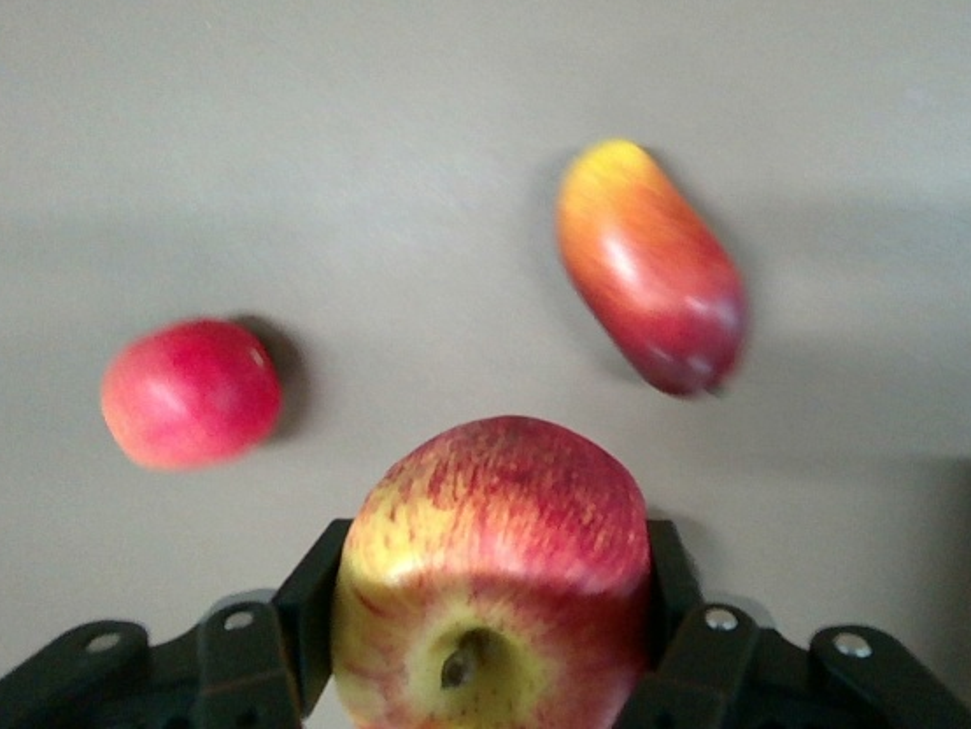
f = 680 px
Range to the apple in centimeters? The distance from the camera to the apple is 11.7 centimetres.
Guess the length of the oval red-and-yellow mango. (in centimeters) The longest side of the oval red-and-yellow mango is approximately 11.7 centimetres.
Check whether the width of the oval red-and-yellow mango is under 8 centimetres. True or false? true
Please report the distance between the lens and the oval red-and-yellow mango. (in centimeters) The oval red-and-yellow mango sits 28.5 centimetres from the camera.
